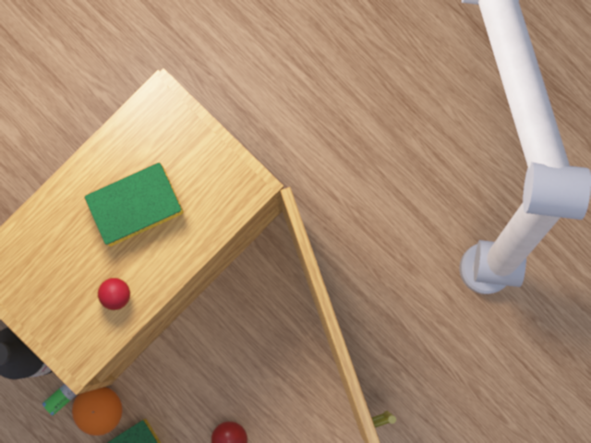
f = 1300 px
- closer one? the sponge at (133, 204) / the battery at (58, 400)
- the sponge
- Could you estimate how far the ball at (114, 293) is from the camera? Roughly is fine.
- 1.7 m
- Tell me the distance from the camera to point (187, 313). Roughly is fine.
- 2.0 m
- distance from camera to point (379, 161)? Roughly is fine.
- 2.1 m
